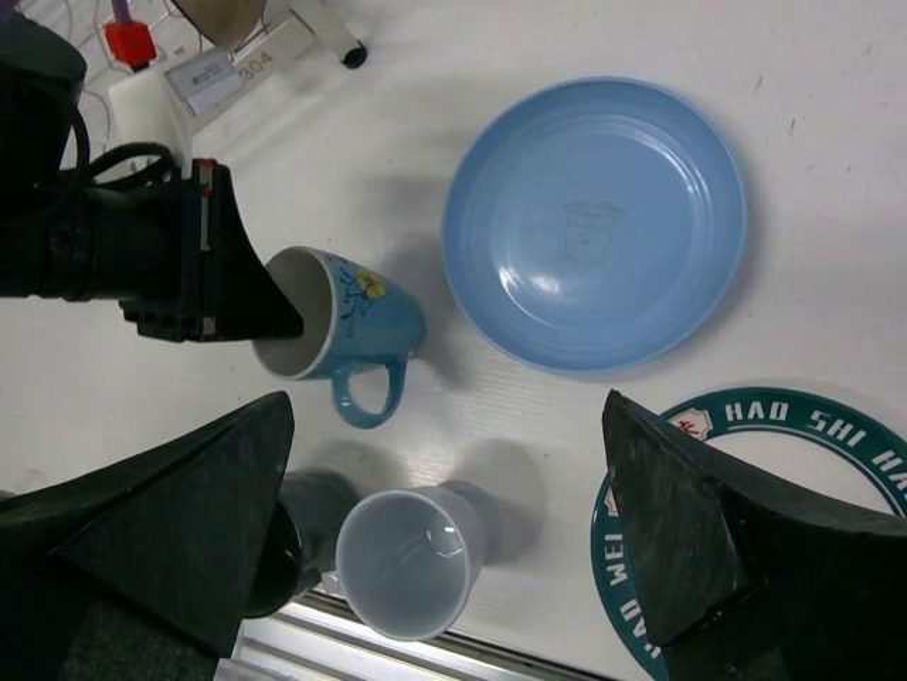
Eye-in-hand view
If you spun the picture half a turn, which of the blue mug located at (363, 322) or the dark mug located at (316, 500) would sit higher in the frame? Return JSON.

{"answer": "the dark mug"}

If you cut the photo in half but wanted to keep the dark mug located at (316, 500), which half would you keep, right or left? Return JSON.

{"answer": "left"}

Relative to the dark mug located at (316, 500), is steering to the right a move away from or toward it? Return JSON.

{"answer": "away from"}

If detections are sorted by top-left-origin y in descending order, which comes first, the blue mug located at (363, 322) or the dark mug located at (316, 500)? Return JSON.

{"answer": "the dark mug"}

